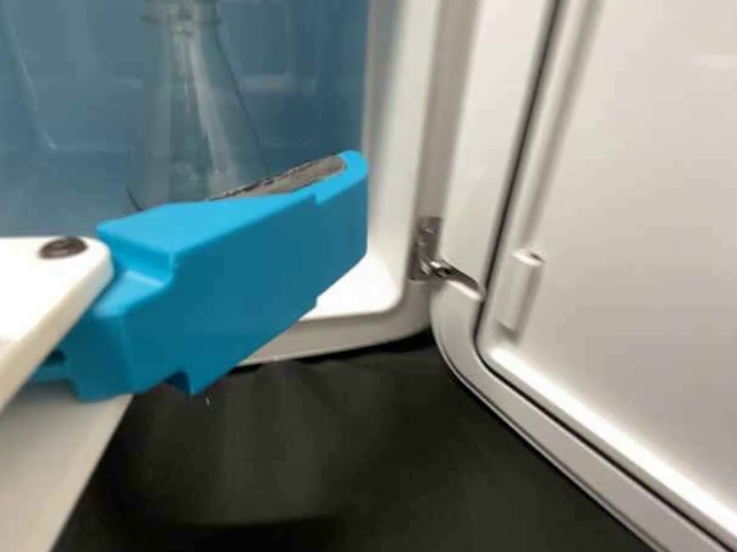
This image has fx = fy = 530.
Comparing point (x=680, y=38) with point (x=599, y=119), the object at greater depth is point (x=599, y=119).
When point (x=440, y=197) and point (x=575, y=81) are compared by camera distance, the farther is point (x=440, y=197).
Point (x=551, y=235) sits 199 millimetres from the camera.
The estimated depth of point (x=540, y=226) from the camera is 200 millimetres.
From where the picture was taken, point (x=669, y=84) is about 154 millimetres away.
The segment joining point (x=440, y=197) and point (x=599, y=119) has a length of 75 millimetres.
